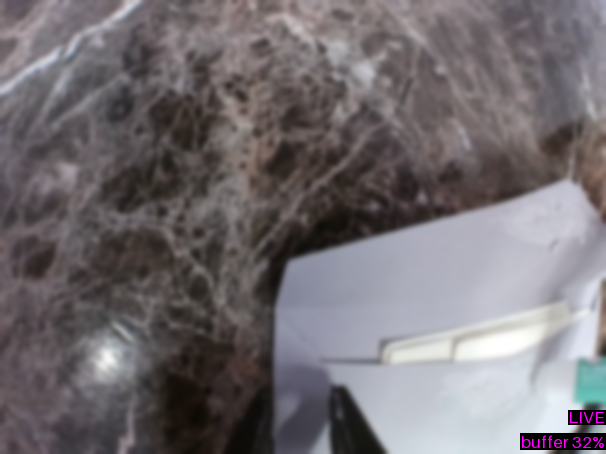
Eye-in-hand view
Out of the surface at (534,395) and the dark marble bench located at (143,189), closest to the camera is the dark marble bench located at (143,189).
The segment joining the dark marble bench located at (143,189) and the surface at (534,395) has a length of 200 millimeters.
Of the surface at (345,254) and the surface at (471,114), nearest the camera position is the surface at (345,254).
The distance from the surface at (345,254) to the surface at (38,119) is 114 millimeters.
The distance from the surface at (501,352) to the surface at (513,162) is 88 millimeters.
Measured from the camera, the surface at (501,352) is 116 millimeters away.
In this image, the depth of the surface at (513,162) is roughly 129 millimeters.
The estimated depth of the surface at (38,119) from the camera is 82 millimeters.
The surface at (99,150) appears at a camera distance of 87 millimeters.
